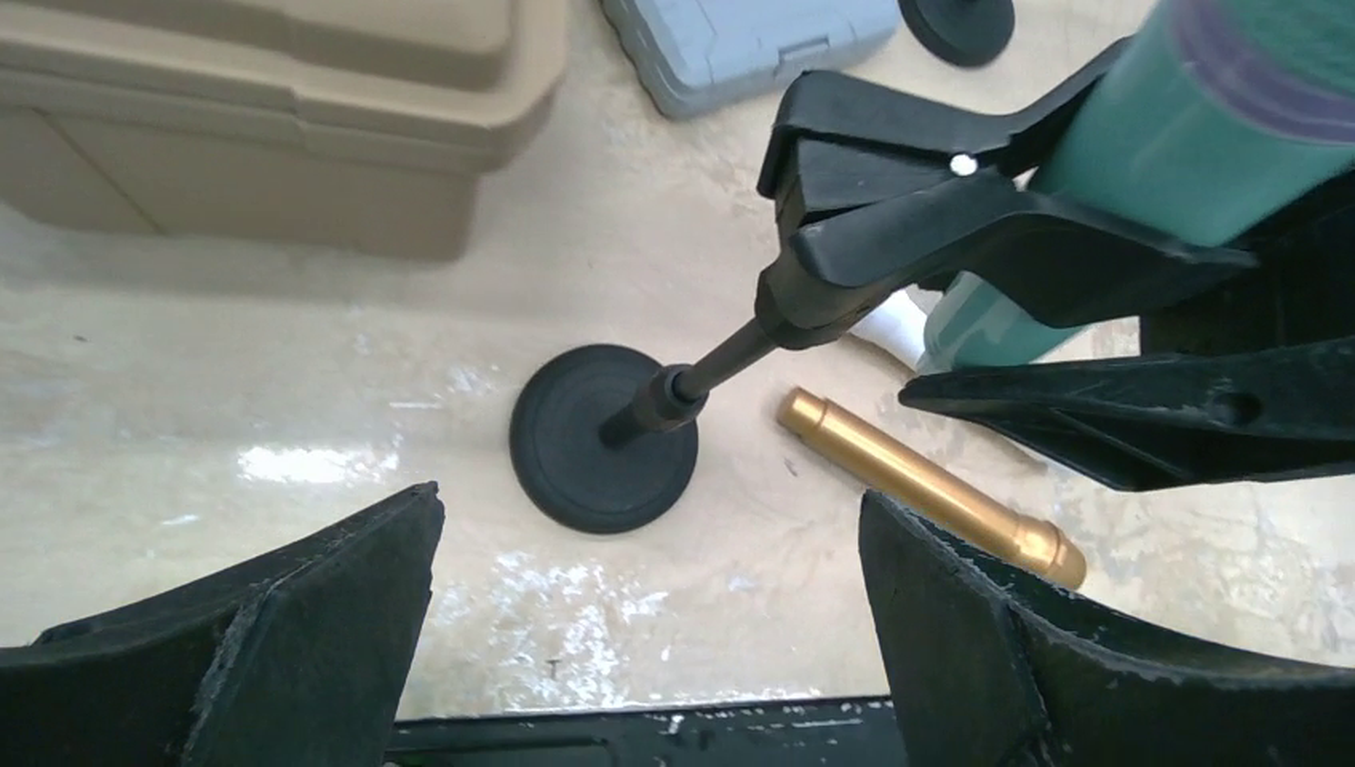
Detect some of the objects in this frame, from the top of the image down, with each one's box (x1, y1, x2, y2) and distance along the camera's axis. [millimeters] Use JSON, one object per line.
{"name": "beige plastic box", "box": [0, 0, 569, 257], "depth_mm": 214}
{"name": "teal cylindrical container", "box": [920, 0, 1355, 372], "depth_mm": 91}
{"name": "black round disc", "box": [510, 345, 698, 534], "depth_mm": 381}
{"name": "gold metal tube", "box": [778, 388, 1087, 590], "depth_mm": 430}

